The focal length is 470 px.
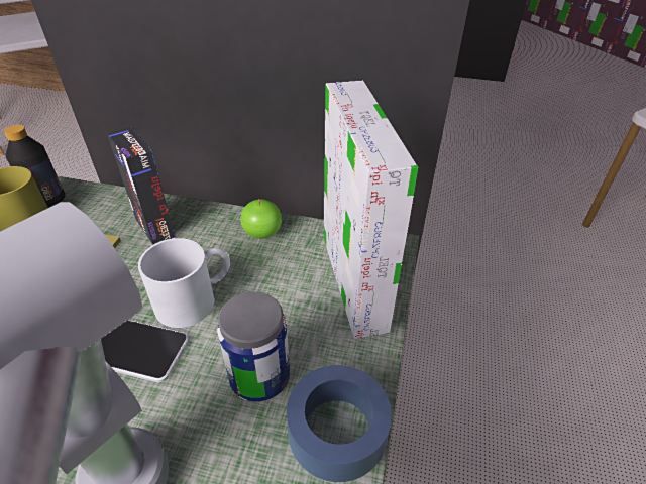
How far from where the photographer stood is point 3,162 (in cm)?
208.2

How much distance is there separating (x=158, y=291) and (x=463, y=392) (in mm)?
956

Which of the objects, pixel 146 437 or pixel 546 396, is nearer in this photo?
pixel 146 437

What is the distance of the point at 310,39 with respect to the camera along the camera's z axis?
76.9 cm

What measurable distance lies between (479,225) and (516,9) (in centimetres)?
143.3

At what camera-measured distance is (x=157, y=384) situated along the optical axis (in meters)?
0.59

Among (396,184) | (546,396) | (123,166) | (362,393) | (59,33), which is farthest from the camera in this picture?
(546,396)

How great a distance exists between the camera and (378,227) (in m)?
0.52

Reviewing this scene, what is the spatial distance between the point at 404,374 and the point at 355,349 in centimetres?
73.9

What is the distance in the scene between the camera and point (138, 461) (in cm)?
47.4

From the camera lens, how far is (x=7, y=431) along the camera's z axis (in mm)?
180

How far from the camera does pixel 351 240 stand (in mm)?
581

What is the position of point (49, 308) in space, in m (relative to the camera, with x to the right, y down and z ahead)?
(-0.113, 0.027, 0.194)

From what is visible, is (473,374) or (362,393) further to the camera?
(473,374)

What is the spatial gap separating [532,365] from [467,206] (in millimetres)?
735

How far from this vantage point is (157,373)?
1.956 ft

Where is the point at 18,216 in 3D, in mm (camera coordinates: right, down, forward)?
(-492, -42, 760)

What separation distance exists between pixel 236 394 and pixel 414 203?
0.53m

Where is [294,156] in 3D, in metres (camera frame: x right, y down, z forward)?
(-0.057, -0.169, 0.929)

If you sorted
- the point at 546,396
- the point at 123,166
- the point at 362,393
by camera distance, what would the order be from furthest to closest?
the point at 546,396 → the point at 123,166 → the point at 362,393

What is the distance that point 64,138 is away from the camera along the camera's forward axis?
2240mm

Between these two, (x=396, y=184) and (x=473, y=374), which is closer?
(x=396, y=184)

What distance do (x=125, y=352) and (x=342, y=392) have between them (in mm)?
291
